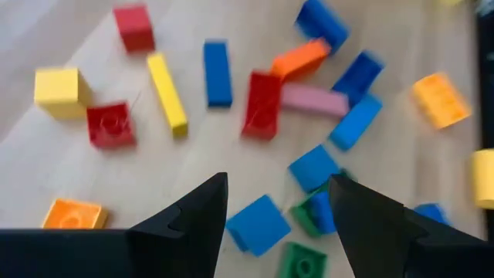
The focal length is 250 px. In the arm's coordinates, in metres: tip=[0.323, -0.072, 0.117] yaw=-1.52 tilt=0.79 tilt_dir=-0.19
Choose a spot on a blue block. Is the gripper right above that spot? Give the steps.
Blue block: pixel (258, 227)
Where the gripper would land: (242, 207)
Offset right in the image ≈ 0.010 m
Offset up in the image ≈ -0.013 m
Image right, in the arm's axes = (cos(yaw), sin(yaw)) = (cos(-1.52), sin(-1.52)) = (0.051, -0.999)
Image up, in the arm's axes = (-sin(yaw), cos(yaw)) = (0.999, 0.051)
Move = offset right · image right + offset up · image up = 0.010 · (0.051, -0.999) + (-0.013) · (0.999, 0.051) = (-0.012, -0.011) m
Target = tip + move = (0.323, -0.072) + (-0.012, -0.011) = (0.311, -0.083) m
Length of the move = √((-0.012)² + (-0.011)²) = 0.016 m
Lined up (within 0.02 m)? 0.016 < 0.02, so yes
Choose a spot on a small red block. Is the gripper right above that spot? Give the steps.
Small red block: pixel (109, 118)
Where the gripper would land: (242, 207)
Offset right in the image ≈ -0.106 m
Offset up in the image ≈ 0.072 m
Image right, in the arm's axes = (cos(yaw), sin(yaw)) = (cos(-1.52), sin(-1.52)) = (0.051, -0.999)
Image up, in the arm's axes = (-sin(yaw), cos(yaw)) = (0.999, 0.051)
Move = offset right · image right + offset up · image up = -0.106 · (0.051, -0.999) + 0.072 · (0.999, 0.051) = (0.067, 0.110) m
Target = tip + move = (0.323, -0.072) + (0.067, 0.110) = (0.390, 0.038) m
Length of the move = √(0.067² + 0.110²) = 0.129 m
Lined up (within 0.02 m)? 0.129 ≥ 0.02, so no
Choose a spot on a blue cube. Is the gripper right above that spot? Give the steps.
Blue cube: pixel (347, 132)
Where the gripper would land: (242, 207)
Offset right in the image ≈ 0.119 m
Offset up in the image ≈ 0.087 m
Image right, in the arm's axes = (cos(yaw), sin(yaw)) = (cos(-1.52), sin(-1.52)) = (0.051, -0.999)
Image up, in the arm's axes = (-sin(yaw), cos(yaw)) = (0.999, 0.051)
Move = offset right · image right + offset up · image up = 0.119 · (0.051, -0.999) + 0.087 · (0.999, 0.051) = (0.093, -0.114) m
Target = tip + move = (0.323, -0.072) + (0.093, -0.114) = (0.416, -0.186) m
Length of the move = √(0.093² + (-0.114)²) = 0.147 m
Lined up (within 0.02 m)? 0.147 ≥ 0.02, so no
